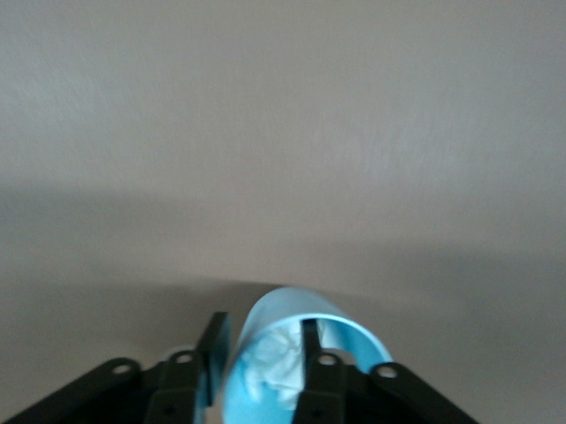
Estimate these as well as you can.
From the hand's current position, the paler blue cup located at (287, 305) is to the right.
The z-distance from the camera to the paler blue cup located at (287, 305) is 18 centimeters.
